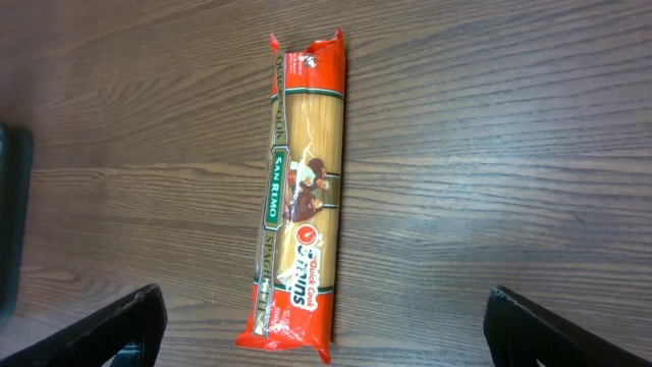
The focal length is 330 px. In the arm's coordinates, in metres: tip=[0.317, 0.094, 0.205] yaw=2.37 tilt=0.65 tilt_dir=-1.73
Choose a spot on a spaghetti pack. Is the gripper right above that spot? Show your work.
Spaghetti pack: pixel (290, 316)
Where the gripper would land: (420, 242)
Offset right in the picture ≈ -0.108 m
Offset up in the picture ≈ -0.068 m
Picture right, in the arm's axes = (cos(yaw), sin(yaw)) = (cos(2.37), sin(2.37)) = (-0.717, 0.697)
Picture up, in the arm's axes = (-sin(yaw), cos(yaw)) = (-0.697, -0.717)
Move = offset right * picture right + offset up * picture up = -0.108 * (-0.717, 0.697) + (-0.068) * (-0.697, -0.717) = (0.125, -0.027) m
Target = tip + move = (0.317, 0.094) + (0.125, -0.027) = (0.442, 0.067) m
Distance to move = sqrt(0.125^2 + (-0.027)^2) = 0.128 m
Lined up (within 0.02 m)? 0.128 >= 0.02, so no
